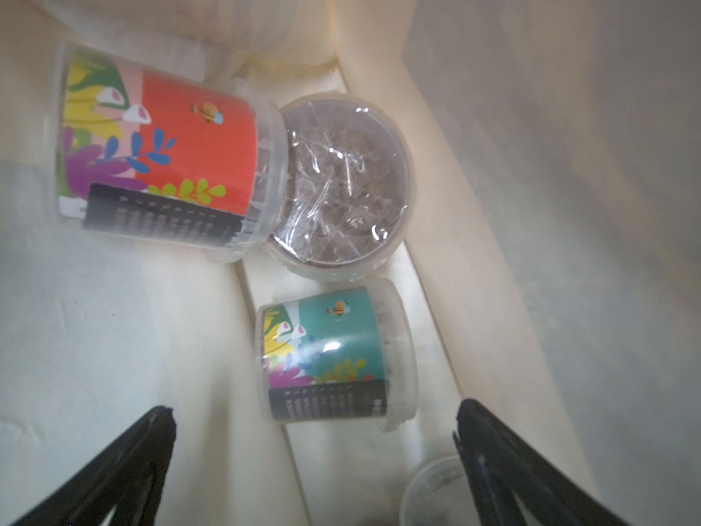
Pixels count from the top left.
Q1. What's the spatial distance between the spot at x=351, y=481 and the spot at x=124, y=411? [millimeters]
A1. 144 millimeters

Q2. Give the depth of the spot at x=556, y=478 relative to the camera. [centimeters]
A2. 7.0 centimeters

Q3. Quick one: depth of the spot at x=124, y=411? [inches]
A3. 5.0 inches

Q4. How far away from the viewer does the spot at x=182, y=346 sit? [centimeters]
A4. 14.7 centimeters

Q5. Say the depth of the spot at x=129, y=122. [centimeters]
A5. 7.8 centimeters

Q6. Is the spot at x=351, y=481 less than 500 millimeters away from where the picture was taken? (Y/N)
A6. Y

